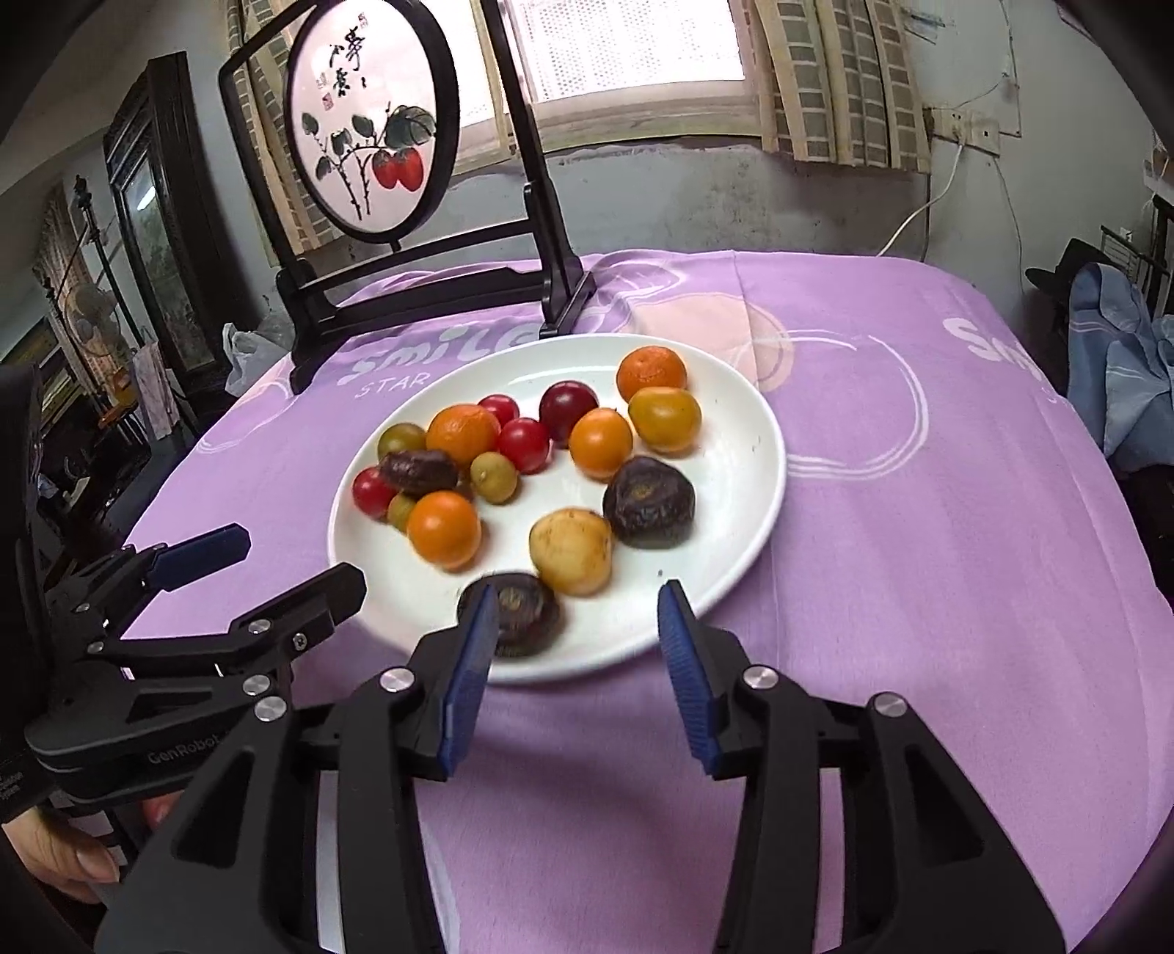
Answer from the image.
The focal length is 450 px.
- right or left: where does the orange fruit at 442,521 have to go to get to the white plate at 735,468?
- right
- The white plate at 735,468 is fixed in place; which horizontal direction should the small red tomato at 523,442 be shifted to reach it?
- right
- The orange tomato at 601,442 stays put; if you carried the purple cloth at 955,558 there, would you move it right or left across the image?
- left
- Is the small red tomato at 523,442 narrow enough for a 2 cm grip? Reply YES or NO.
- NO
- With an aperture of 7 cm, is the gripper too narrow for the orange fruit at 442,521? Reply YES or NO.
- NO
